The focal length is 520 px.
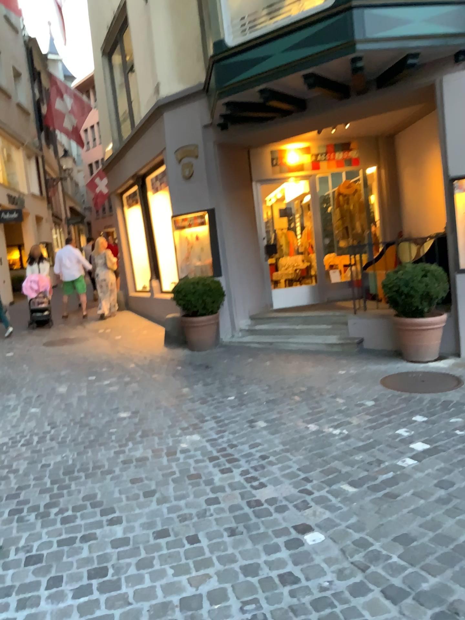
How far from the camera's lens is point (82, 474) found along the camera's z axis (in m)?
3.35

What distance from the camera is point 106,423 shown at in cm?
439

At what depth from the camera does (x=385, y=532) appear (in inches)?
95.4

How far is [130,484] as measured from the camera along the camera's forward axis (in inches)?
124

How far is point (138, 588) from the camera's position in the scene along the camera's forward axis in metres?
2.17

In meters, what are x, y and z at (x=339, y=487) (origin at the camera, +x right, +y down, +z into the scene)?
(0.61, 1.03, 2.91)

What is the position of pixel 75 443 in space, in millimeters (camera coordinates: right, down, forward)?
(-1200, 1075, 3963)

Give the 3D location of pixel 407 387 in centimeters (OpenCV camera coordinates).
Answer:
(160, 77, 471)

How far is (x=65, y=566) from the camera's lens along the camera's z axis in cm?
235

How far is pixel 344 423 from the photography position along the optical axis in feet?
12.8

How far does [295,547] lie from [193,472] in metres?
1.04

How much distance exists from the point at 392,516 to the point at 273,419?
1667 millimetres

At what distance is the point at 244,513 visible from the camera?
8.90 ft

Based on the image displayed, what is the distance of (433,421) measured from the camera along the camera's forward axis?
3814 mm

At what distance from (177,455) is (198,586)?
143cm
